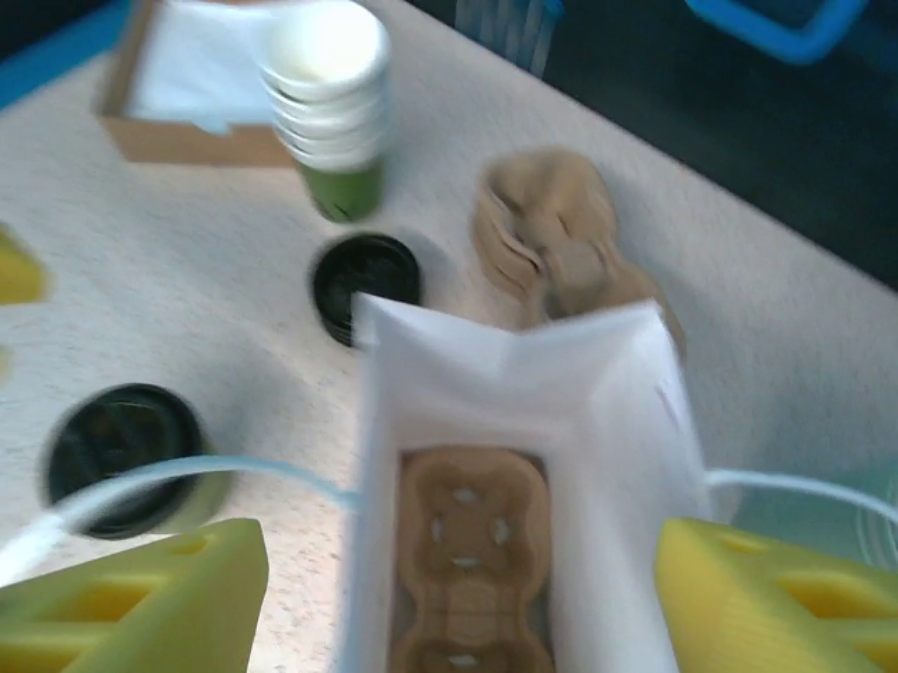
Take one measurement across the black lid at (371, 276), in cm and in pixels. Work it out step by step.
True size ≈ 8.9 cm
Edges: (317, 310), (412, 252)
Size in pixels = √((412 − 317)² + (310 − 252)²) = 111 px
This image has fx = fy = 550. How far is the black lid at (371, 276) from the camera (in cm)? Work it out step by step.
Depth = focal length × true size / size in pixels = 550 × 8.9 / 111 = 44.1 cm
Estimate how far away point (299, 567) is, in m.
0.39
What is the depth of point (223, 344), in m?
0.46
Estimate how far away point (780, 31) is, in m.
0.44
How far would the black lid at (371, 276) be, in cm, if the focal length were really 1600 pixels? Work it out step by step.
Depth = focal length × true size / size in pixels = 1600 × 8.9 / 111 = 128.3 cm
